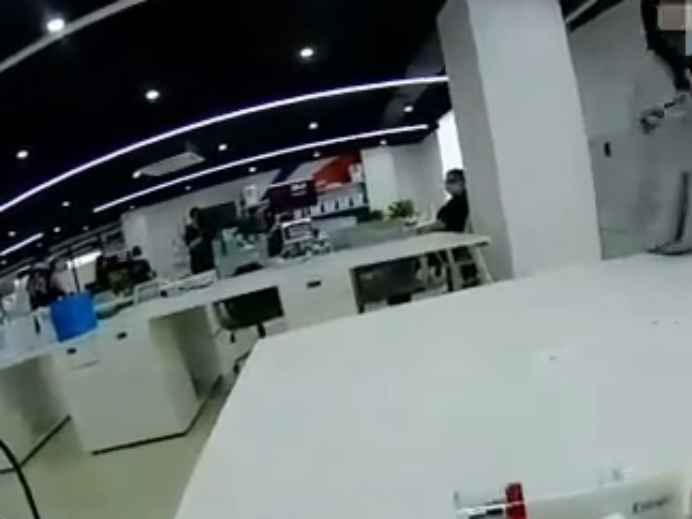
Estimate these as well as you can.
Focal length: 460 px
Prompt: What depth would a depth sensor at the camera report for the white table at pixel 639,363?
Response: 0.47 m

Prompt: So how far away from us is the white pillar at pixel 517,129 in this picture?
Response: 2.63 m

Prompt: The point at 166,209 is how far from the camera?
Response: 5.61 m

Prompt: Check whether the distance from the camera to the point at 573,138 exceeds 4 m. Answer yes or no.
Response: No

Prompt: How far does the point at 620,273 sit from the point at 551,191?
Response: 1.87 m

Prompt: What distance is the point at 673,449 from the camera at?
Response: 0.29 m

